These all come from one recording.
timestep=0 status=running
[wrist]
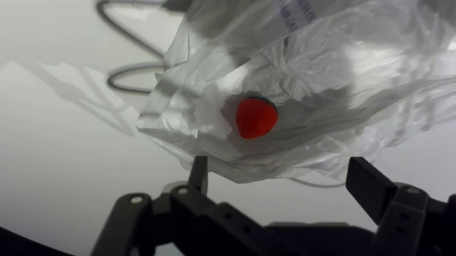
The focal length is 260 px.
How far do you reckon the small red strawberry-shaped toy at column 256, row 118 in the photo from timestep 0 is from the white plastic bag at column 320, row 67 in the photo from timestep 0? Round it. 0.08 metres.
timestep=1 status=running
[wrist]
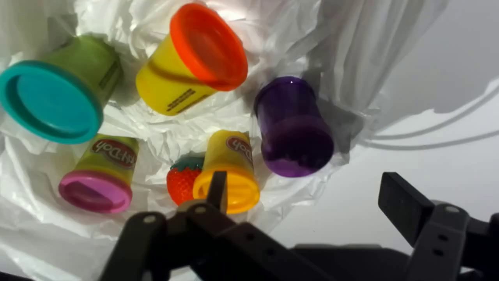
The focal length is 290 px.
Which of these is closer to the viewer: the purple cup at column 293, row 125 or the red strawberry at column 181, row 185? The purple cup.
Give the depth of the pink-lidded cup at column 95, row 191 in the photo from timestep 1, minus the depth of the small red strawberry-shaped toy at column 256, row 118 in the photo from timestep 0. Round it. -0.05 metres.
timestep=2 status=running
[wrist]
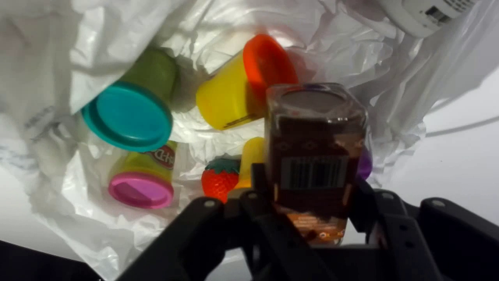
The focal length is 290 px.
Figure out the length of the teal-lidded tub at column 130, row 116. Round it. 0.06 metres.
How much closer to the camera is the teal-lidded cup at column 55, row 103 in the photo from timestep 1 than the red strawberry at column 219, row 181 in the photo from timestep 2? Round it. 0.10 metres.
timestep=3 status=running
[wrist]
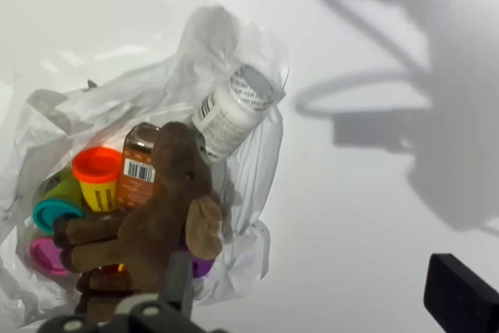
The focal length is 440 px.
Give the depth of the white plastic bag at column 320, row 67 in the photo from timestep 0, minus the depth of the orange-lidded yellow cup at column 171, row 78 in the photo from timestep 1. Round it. 0.11 metres.
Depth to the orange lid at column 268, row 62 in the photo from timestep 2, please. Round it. 0.16 metres.
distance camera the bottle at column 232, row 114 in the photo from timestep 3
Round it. 0.38 metres.
